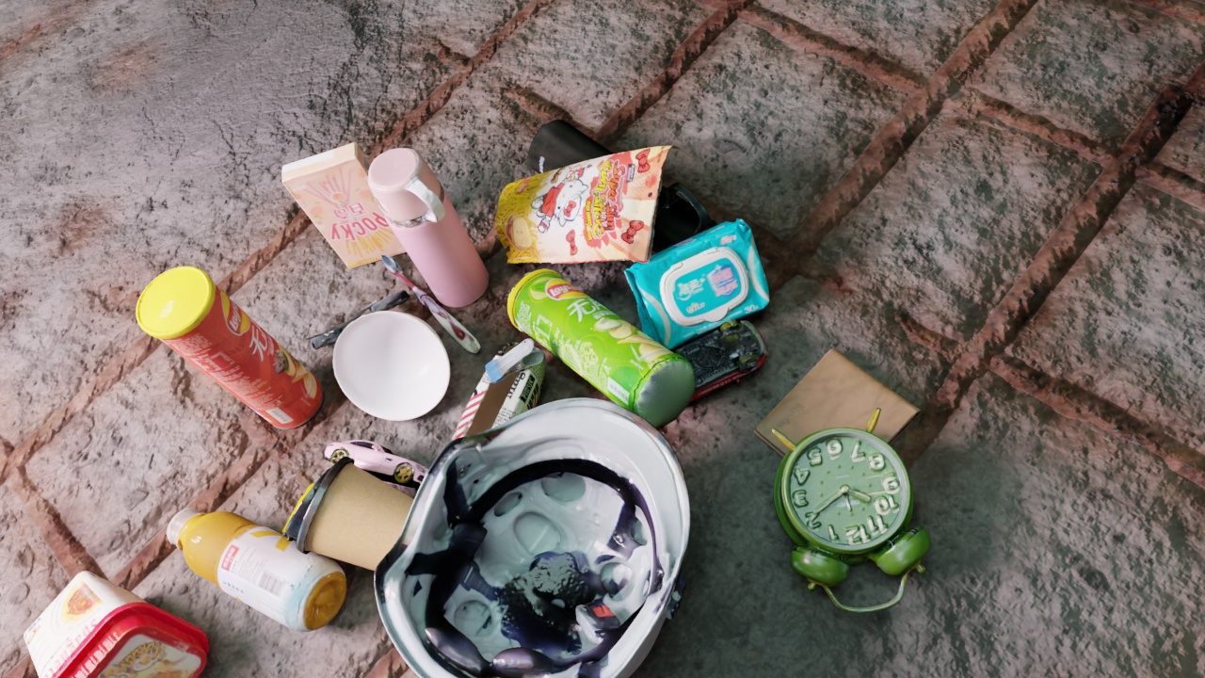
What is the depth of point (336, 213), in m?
0.943
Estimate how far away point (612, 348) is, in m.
0.788
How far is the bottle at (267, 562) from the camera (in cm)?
81.1
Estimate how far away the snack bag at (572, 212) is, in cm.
89.0
